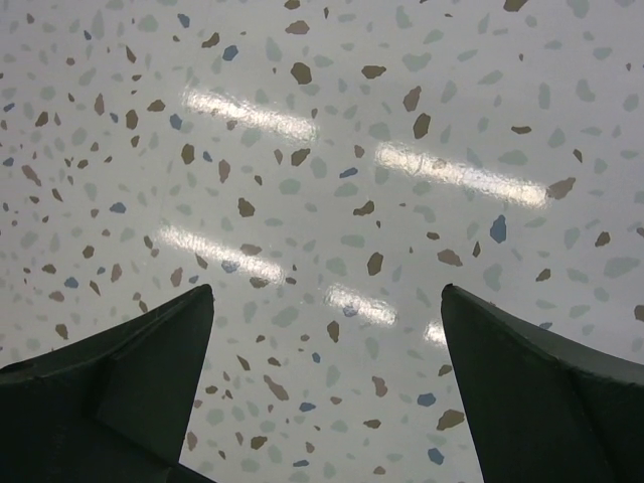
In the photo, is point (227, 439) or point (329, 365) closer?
point (329, 365)

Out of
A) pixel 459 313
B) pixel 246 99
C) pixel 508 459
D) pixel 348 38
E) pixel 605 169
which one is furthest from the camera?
pixel 246 99

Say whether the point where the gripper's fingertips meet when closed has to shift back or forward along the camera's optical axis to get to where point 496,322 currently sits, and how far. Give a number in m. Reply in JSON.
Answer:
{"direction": "back", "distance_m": 0.042}

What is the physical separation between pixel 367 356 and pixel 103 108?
13.90 inches

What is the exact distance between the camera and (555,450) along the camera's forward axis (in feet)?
0.25

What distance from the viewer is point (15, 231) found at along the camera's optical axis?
17.06 inches

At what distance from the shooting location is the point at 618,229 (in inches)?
11.51

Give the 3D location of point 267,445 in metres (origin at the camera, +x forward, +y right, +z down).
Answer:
(0.382, -0.061, 0.192)

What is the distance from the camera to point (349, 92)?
1.087 ft

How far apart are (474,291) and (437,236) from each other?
0.05 metres

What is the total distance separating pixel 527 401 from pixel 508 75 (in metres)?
0.29

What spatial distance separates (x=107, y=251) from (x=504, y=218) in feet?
1.25

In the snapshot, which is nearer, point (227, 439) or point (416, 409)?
point (416, 409)

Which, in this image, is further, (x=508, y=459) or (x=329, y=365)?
(x=329, y=365)

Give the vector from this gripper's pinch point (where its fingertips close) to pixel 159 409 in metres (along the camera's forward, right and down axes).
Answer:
(-0.047, -0.043, 0.024)

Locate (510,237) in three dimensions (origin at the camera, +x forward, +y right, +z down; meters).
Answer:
(0.311, 0.143, -0.008)

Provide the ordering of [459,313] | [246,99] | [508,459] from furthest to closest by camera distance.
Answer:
[246,99], [459,313], [508,459]

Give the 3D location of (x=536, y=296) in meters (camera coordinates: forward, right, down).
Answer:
(0.311, 0.163, 0.038)

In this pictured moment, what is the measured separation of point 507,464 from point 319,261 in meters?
0.27

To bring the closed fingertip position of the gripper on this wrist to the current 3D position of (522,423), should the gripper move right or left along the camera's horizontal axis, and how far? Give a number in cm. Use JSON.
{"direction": "right", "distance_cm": 4.5}

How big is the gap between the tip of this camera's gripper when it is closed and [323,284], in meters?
0.20

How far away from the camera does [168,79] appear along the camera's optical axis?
371mm

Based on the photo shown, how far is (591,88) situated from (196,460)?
48.5 cm

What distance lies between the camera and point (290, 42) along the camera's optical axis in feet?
1.11

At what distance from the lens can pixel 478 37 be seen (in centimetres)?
30.4

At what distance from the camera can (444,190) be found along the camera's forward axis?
32.1 centimetres

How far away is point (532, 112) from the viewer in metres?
0.30
